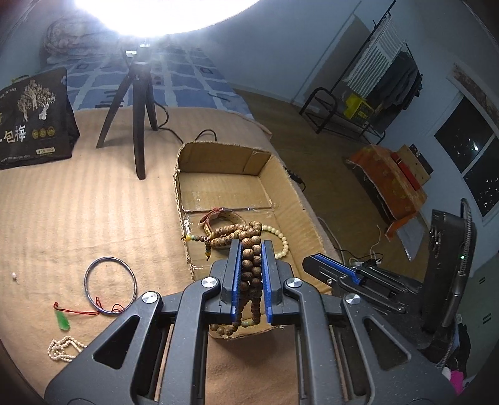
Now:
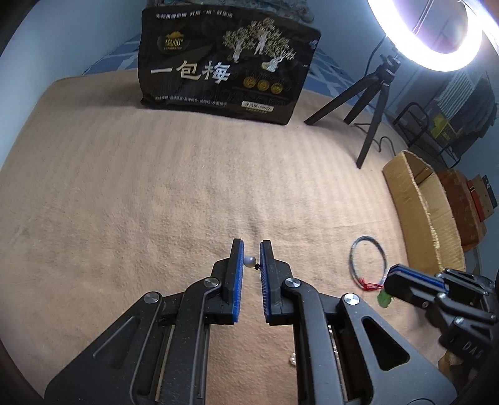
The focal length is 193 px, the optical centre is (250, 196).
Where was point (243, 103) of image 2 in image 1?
[37, 151]
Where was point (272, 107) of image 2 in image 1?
[53, 148]
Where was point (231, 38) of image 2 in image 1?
[20, 105]
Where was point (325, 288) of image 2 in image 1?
[63, 303]
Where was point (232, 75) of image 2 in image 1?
[27, 132]
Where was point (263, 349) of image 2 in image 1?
out of view
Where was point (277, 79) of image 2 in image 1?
[49, 124]
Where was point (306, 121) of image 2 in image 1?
[96, 146]
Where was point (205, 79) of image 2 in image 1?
[17, 141]
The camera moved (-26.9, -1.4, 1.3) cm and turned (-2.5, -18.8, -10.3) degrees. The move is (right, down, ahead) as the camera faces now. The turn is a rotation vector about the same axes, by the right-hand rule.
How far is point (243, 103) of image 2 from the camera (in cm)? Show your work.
Match in image 1: (37, 151)
Lens distortion: too large to triangulate
Estimated depth ≈ 25.3 cm
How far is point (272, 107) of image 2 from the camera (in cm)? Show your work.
Match in image 1: (53, 148)
Lens distortion: too large to triangulate
Estimated depth ≈ 26.2 cm
